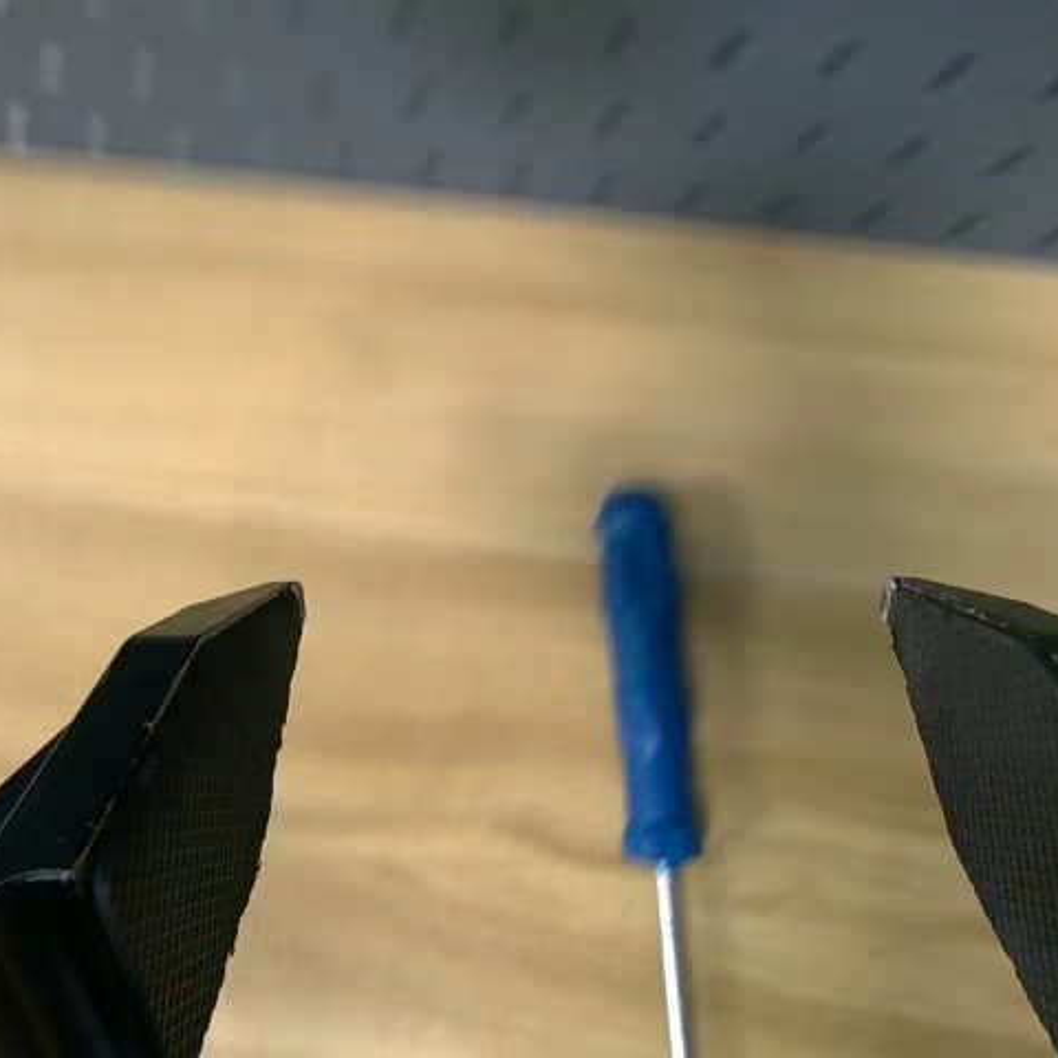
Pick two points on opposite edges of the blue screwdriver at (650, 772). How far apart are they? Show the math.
Real size ≈ 1.4 cm
Edge pixels: (625, 775), (689, 770)
Size in pixels = sqrt((689 - 625)^2 + (775 - 770)^2) = 64 px
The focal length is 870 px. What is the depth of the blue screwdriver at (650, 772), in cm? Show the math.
Depth = focal length * real size / size in pixels = 870 * 1.4 / 64 = 19.0 cm
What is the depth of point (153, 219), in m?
0.248
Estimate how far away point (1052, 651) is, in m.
0.074
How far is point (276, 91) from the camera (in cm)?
24.2
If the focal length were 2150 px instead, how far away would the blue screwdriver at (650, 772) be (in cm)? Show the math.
Depth = focal length * real size / size in pixels = 2150 * 1.4 / 64 = 47.0 cm
